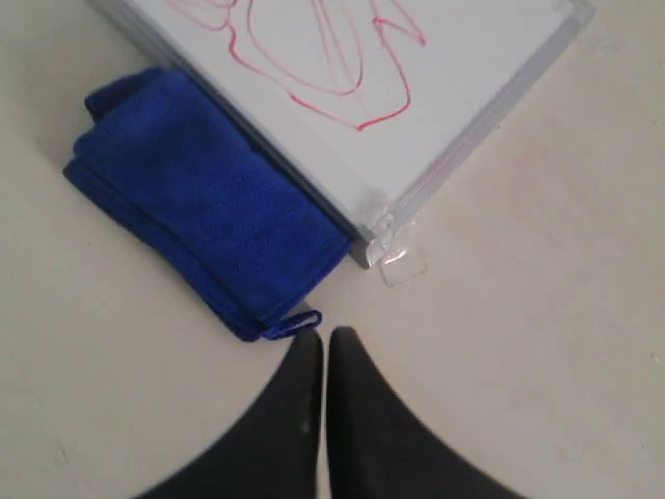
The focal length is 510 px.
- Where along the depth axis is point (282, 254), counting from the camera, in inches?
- roughly 11.0 inches
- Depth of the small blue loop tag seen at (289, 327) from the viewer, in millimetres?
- roughly 299 millimetres
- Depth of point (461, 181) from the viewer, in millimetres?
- roughly 356 millimetres
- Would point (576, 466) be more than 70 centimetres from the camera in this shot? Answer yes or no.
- no
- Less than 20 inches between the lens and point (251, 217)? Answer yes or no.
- yes
